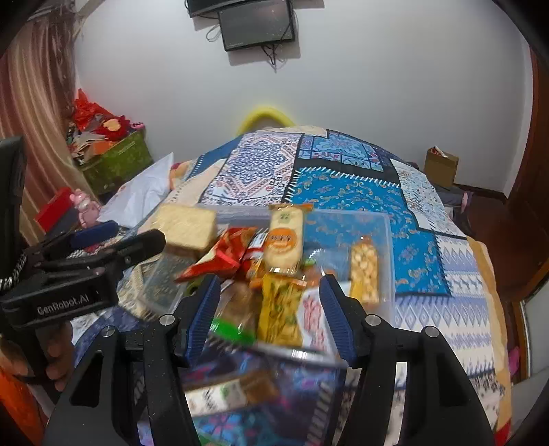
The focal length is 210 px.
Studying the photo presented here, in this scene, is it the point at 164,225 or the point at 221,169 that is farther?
the point at 221,169

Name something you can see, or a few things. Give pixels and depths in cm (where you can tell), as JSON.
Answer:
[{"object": "corn bar", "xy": [364, 269], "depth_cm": 19.9}, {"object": "wrapped square cracker pack", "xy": [184, 228], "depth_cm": 21.8}, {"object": "orange label", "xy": [285, 242], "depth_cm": 19.7}, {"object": "loose snack bar", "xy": [230, 391], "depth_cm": 14.4}, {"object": "red packet", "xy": [223, 256], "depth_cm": 20.0}, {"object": "clear plastic box", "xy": [386, 247]}]

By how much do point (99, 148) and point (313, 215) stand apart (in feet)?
4.877

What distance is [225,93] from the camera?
1.097 metres

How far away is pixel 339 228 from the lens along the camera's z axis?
0.751 ft

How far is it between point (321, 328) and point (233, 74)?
52.10 inches

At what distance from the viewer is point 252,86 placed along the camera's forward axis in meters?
1.048

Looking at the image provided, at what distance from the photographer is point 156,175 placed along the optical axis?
0.790 metres

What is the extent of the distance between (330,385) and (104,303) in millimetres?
201

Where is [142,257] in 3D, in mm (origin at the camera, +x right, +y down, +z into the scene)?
(-81, 19, 119)

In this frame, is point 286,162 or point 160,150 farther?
point 160,150

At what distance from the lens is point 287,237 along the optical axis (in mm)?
200

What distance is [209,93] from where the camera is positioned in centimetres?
110.5

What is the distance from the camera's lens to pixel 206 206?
393 millimetres

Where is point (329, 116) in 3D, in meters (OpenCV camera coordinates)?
(0.359, -0.655, 1.092)

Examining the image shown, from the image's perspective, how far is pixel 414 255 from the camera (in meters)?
0.241

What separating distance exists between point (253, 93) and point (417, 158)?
113.5cm
